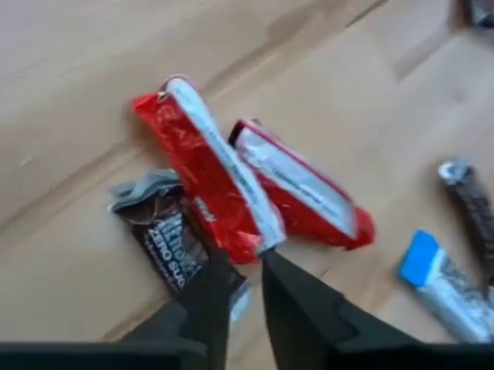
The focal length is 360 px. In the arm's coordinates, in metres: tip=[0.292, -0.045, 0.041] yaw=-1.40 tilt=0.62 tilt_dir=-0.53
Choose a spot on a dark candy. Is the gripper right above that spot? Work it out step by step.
Dark candy: at (166, 229)
Where the gripper would land: (194, 261)
Error right in the image ≈ -0.012 m
Error up in the image ≈ 0.012 m
Image right, in the arm's axes = (cos(yaw), sin(yaw)) = (cos(-1.40), sin(-1.40)) = (0.170, -0.985)
Image up, in the arm's axes = (-sin(yaw), cos(yaw)) = (0.985, 0.170)
Move = error right × image right + error up × image up = -0.012 × (0.170, -0.985) + 0.012 × (0.985, 0.170) = (0.010, 0.014) m
Target = tip + move = (0.292, -0.045) + (0.010, 0.014) = (0.302, -0.031) m
Distance to move = √(0.010² + 0.014²) = 0.017 m
Lined up (within 0.02 m)? 0.017 < 0.02, so yes
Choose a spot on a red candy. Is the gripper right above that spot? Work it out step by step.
Red candy: at (205, 178)
Where the gripper would land: (194, 261)
Error right in the image ≈ 0.003 m
Error up in the image ≈ 0.033 m
Image right, in the arm's axes = (cos(yaw), sin(yaw)) = (cos(-1.40), sin(-1.40)) = (0.170, -0.985)
Image up, in the arm's axes = (-sin(yaw), cos(yaw)) = (0.985, 0.170)
Move = error right × image right + error up × image up = 0.003 × (0.170, -0.985) + 0.033 × (0.985, 0.170) = (0.033, 0.003) m
Target = tip + move = (0.292, -0.045) + (0.033, 0.003) = (0.325, -0.042) m
Distance to move = √(0.033² + 0.003²) = 0.033 m
Lined up (within 0.02 m)? 0.033 ≥ 0.02, so no
